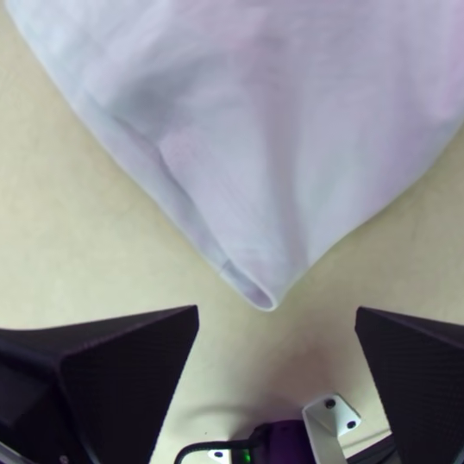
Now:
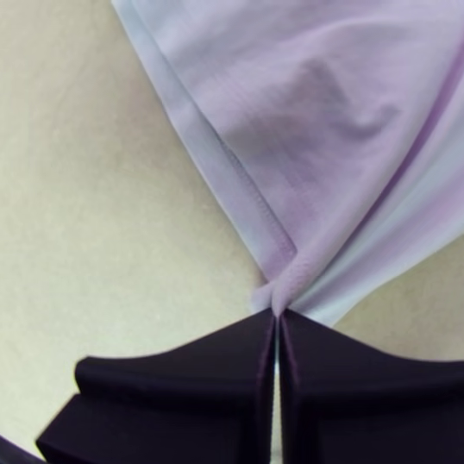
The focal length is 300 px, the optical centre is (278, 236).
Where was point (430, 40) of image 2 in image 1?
out of view
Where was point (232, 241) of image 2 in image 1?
[121, 201]
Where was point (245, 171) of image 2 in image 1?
[124, 136]
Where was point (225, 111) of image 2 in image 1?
[102, 89]
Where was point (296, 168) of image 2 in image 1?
[168, 124]
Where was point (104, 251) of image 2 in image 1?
[32, 228]
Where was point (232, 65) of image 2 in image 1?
[105, 48]
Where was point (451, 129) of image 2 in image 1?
[339, 54]
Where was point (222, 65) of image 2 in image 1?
[98, 51]
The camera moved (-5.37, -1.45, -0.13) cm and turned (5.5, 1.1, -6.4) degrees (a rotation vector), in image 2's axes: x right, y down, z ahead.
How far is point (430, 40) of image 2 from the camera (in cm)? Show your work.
Match in image 1: out of view, so can't triangulate
Estimated depth ≈ 11.5 cm
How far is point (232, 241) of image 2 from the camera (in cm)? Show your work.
Match in image 1: (121, 201)
Lens distortion: too large to triangulate
Estimated depth ≈ 12.5 cm
